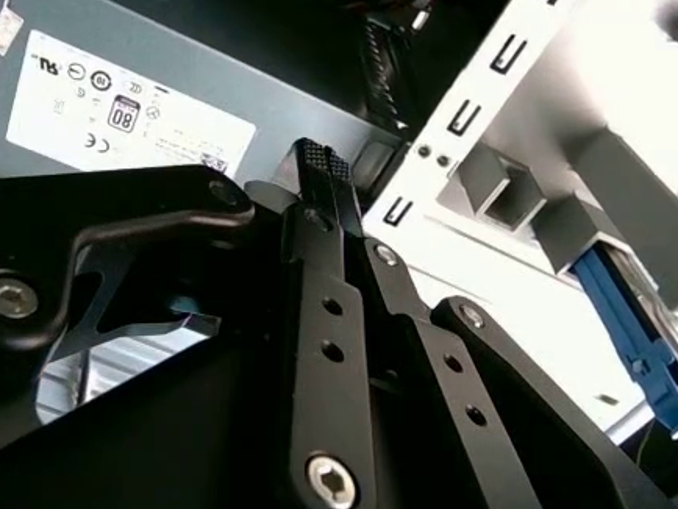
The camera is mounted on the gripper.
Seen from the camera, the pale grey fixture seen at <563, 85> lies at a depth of 36.2 cm.
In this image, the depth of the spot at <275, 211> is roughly 12.8 cm.
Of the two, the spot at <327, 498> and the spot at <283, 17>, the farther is the spot at <283, 17>.
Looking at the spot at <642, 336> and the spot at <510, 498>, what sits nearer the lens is the spot at <510, 498>.
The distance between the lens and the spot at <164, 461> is 6.7 cm.
